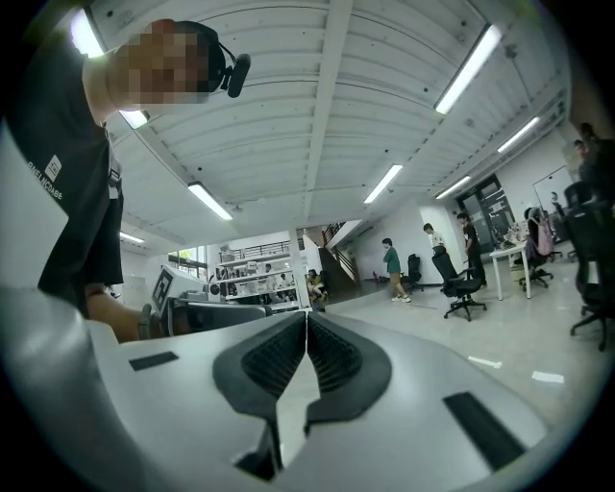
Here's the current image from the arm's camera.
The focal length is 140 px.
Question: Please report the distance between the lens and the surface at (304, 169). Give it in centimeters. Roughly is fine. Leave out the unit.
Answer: 230

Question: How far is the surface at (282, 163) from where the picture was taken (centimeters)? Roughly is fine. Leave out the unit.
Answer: 208

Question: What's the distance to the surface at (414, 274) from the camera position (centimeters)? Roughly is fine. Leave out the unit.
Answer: 370

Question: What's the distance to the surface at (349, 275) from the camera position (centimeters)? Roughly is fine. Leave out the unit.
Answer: 554

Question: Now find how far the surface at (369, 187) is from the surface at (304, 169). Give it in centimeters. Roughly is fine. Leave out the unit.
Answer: 178

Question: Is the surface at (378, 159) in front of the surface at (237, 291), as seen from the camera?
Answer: yes

